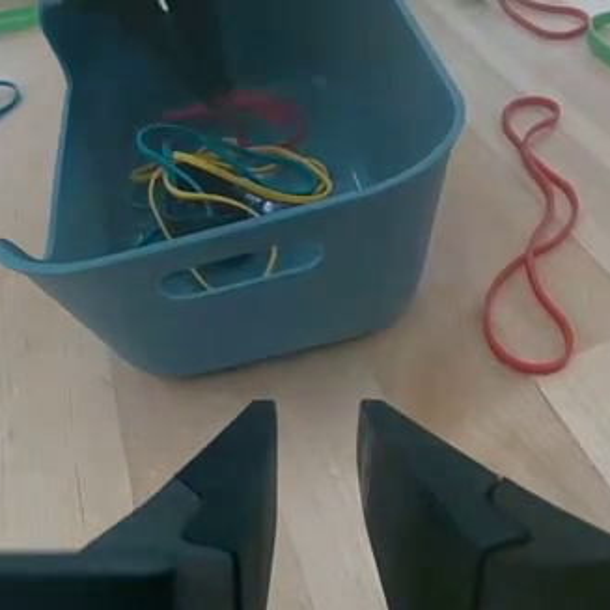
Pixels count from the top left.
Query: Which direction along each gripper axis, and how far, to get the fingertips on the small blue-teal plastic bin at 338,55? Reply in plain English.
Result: The TCP reaches the small blue-teal plastic bin at 338,55 after a tool-frame translation of 1.0 inches to the right, 3.2 inches up and 9.1 inches forward.
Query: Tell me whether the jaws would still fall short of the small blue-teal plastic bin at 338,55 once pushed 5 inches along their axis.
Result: Yes.
